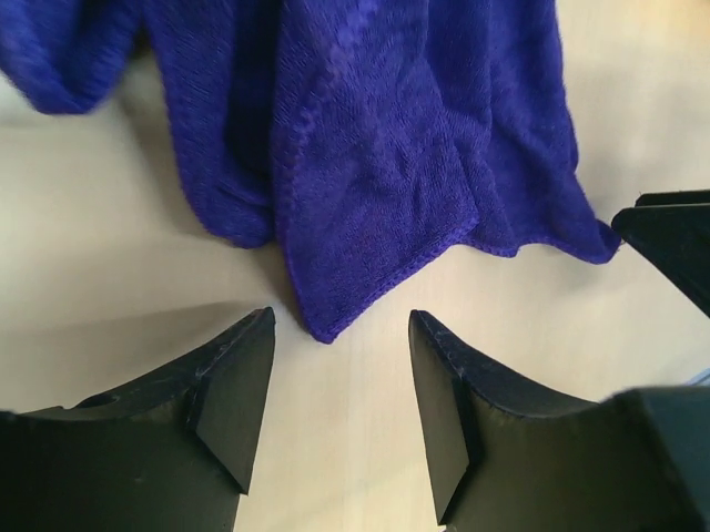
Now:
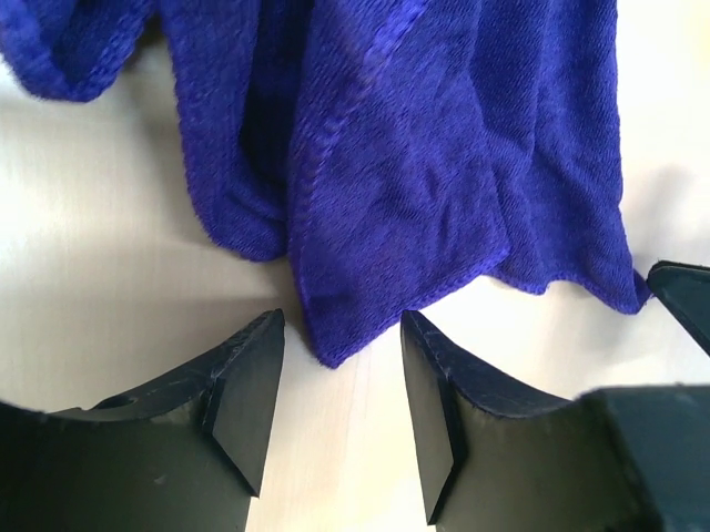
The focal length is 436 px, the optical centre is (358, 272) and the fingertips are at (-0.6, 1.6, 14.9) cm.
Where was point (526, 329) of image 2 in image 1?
[503, 290]
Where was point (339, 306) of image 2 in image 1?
[327, 284]
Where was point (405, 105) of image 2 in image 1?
[369, 92]
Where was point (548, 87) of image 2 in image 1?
[499, 64]
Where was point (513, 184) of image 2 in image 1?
[476, 157]
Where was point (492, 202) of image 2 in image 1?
[458, 175]
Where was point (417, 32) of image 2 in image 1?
[375, 25]
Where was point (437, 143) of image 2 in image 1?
[402, 125]
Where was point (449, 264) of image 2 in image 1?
[425, 236]
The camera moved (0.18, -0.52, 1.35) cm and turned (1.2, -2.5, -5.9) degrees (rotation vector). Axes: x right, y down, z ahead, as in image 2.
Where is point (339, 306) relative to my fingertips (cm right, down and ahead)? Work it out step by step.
Match in image 1: (327, 284)
Lens distortion: small
Without the rotation = (327, 284) rotated by (-1.2, 2.5, 5.9) degrees = (344, 291)
Disparity in y = 291 − 306 = -15 px
Pixels from centre = 291 − 272 = 19 px
Depth = (focal length × move down − pixels from centre × move ahead) / disparity = (436 × (-0.52) − 19 × 1.35) / (-15) = (-226.72 − 25.65) / (-15) = -252.37 / (-15) = 16.8 cm
Right of the camera = (x − centre x) × depth / focal length = (339 − 358) × 16.8 / 436 = -0.7 cm
Down from the camera = (y − centre y) × depth / focal length = (306 − 272) × 16.8 / 436 = 1.3 cm
From the fingertips = (right, down, depth) − fingertips = (-0.7, 1.3, 16.8) − (-0.6, 1.6, 14.9) = (-0.1, -0.3, 1.9) cm
Is that point where the fingertips would close? maybe
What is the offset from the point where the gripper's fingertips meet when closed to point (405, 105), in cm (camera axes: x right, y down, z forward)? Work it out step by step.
Match in image 1: (369, 92)
Lens distortion: small
Without the rotation = (369, 92) rotated by (-1.2, 2.5, 5.9) degrees = (406, 105)
Disparity in x = 406 − 405 = 1 px, too small to triangulate
Depth ≈ 14.0 cm
Right of the camera = (x − centre x) × depth / focal length = (405 − 358) × 14.0 / 436 = 1.5 cm
Down from the camera = (y − centre y) × depth / focal length = (105 − 272) × 14.0 / 436 = -5.4 cm
From the fingertips = (right, down, depth) − fingertips = (1.5, -5.4, 14.0) − (-0.6, 1.6, 14.9) = (2.1, -7.0, -0.9) cm
Is that point where the fingertips would close? no
